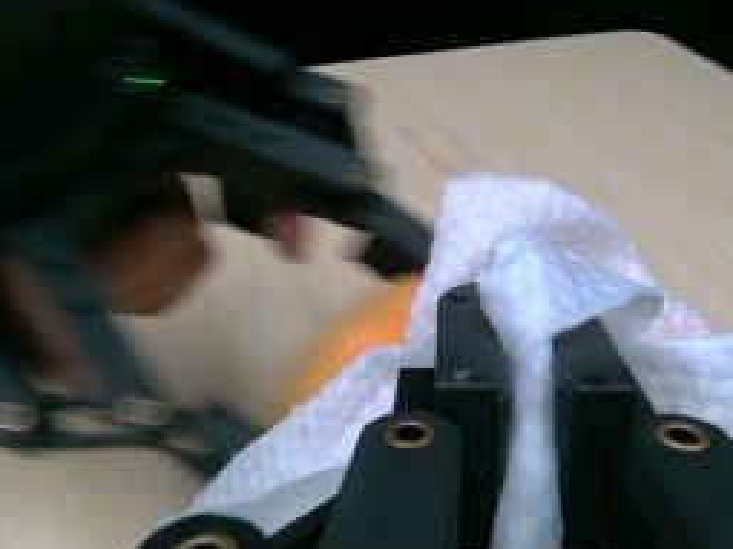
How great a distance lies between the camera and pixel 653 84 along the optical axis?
506 millimetres

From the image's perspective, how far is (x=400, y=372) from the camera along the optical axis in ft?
0.290

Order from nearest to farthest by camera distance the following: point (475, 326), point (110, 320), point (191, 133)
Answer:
point (475, 326)
point (110, 320)
point (191, 133)

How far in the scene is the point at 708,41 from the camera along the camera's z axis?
120.9 cm

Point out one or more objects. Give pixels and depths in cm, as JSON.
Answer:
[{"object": "white tissue", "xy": [544, 294], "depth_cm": 8.9}]

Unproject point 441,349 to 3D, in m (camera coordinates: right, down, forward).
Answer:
(0.010, 0.010, 0.083)

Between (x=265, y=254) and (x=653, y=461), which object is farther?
(x=265, y=254)

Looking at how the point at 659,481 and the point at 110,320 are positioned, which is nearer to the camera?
the point at 659,481

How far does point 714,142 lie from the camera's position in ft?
1.423

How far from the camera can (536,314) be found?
0.287 feet

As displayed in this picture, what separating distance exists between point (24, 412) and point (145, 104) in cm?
7.1

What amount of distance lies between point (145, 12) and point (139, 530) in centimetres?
16.0

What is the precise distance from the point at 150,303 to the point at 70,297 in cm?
6.1

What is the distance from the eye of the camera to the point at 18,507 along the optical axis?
0.222 m

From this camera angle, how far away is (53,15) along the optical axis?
134 millimetres

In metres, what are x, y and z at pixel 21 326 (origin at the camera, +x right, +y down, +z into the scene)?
(-0.071, 0.011, 0.139)

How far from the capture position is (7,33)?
0.420 ft

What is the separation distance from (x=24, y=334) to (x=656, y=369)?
12.4cm
